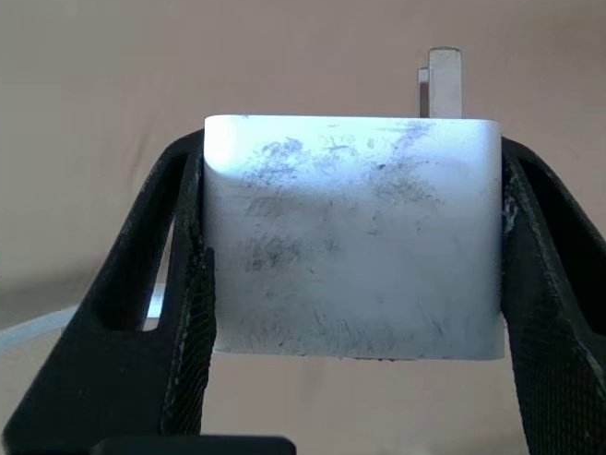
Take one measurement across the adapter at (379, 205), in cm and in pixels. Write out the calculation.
True size ≈ 5.6 cm
Edge pixels: (205, 208), (501, 203)
Size in pixels = √((501 − 205)² + (208 − 203)²) = 296 px
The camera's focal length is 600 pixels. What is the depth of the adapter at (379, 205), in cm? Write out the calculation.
Distance = focal length × true size ÷ size in pixels = 600 × 5.6 ÷ 296 = 11.4 cm
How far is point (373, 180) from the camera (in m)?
0.112
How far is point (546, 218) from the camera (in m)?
0.108
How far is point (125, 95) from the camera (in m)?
0.204
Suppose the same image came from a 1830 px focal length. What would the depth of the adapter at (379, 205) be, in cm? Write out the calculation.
Distance = focal length × true size ÷ size in pixels = 1830 × 5.6 ÷ 296 = 34.6 cm
